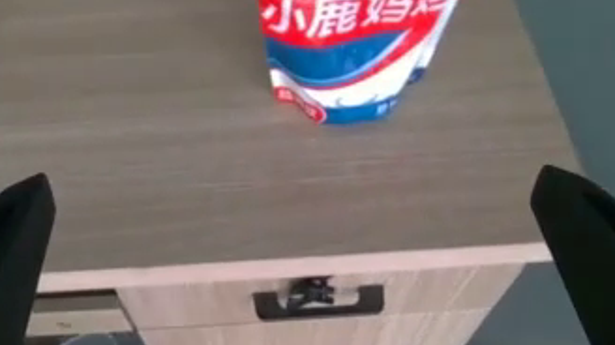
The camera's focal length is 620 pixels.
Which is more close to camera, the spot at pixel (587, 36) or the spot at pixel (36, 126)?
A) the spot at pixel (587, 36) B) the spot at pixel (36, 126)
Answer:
B
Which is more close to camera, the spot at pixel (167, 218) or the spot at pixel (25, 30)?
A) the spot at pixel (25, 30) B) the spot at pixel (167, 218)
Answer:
B
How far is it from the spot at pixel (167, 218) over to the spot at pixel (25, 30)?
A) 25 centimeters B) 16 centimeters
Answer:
A
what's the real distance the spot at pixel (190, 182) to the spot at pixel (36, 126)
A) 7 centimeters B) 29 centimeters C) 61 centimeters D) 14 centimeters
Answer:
D
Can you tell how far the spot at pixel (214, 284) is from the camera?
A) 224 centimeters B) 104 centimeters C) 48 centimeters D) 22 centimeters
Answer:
C
